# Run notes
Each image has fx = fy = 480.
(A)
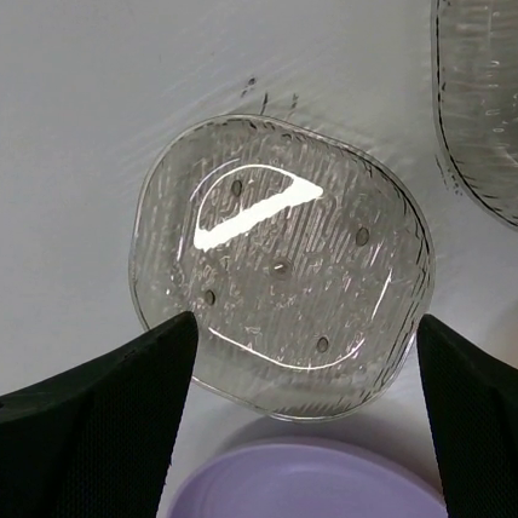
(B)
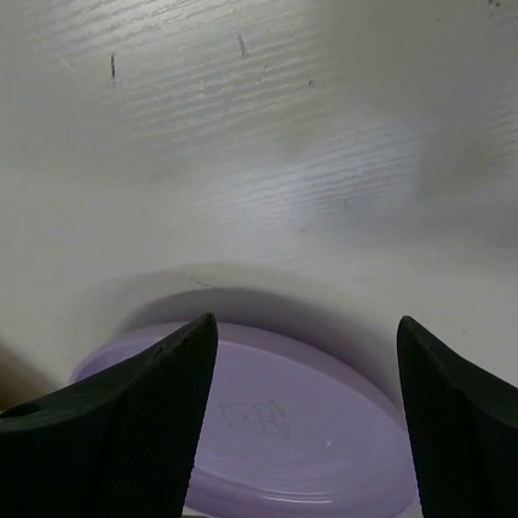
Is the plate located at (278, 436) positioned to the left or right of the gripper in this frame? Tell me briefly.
My answer: left.

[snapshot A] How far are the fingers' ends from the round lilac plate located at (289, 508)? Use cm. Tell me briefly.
Around 18.2 cm to the round lilac plate located at (289, 508).

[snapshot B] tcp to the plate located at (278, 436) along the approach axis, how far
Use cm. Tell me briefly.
Roughly 2.2 cm ahead of the tips.

